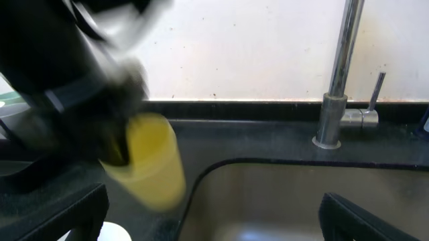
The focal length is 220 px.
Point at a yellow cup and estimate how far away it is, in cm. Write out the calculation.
Position in the image: (153, 164)
Opposite edges: (128, 191), (175, 136)
Size in pixels = √((175 - 128)² + (191 - 136)²) = 72 px
True size ≈ 7.8 cm
Depth = focal length · true size / size in pixels = 220 · 7.8 / 72 = 23.8 cm
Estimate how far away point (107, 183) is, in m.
0.35
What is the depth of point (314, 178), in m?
0.33
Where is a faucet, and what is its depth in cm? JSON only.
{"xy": [332, 100], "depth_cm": 35.3}
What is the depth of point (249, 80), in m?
0.47
